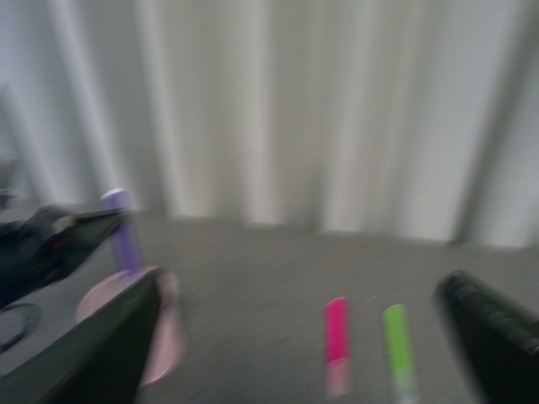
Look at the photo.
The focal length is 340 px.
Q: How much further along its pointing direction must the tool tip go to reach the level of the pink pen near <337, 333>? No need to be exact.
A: Approx. 207 mm
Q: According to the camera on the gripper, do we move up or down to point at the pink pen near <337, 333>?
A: Down
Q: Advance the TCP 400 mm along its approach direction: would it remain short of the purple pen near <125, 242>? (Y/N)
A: N
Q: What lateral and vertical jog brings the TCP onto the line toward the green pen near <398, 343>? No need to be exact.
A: 146 mm right, then 275 mm down
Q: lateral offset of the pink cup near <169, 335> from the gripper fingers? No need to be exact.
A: 122 mm left
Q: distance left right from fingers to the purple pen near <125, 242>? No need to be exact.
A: 158 mm left
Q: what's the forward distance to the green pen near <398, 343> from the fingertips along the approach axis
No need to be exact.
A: Approx. 189 mm
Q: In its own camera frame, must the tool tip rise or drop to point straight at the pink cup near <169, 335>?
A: Down
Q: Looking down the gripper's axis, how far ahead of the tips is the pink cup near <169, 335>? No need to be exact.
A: Approx. 179 mm
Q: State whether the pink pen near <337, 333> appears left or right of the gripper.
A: Right
